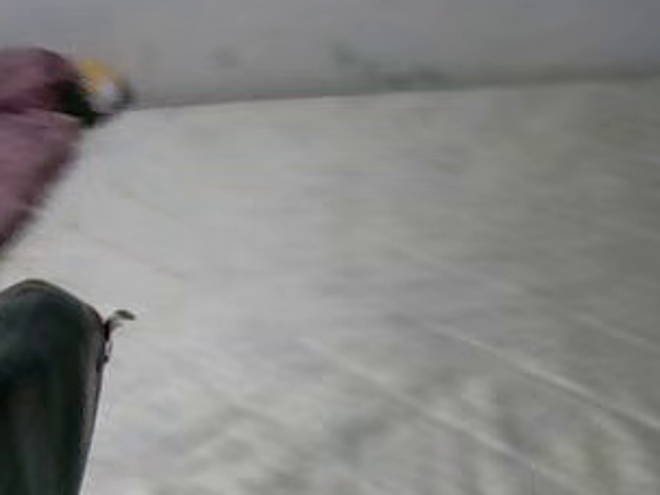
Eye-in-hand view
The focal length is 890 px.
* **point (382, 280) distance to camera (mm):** 881
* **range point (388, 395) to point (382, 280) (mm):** 185
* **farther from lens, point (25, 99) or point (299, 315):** point (25, 99)
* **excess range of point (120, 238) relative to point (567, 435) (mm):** 349
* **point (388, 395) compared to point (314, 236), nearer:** point (388, 395)
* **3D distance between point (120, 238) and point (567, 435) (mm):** 562
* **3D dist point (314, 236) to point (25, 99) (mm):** 569
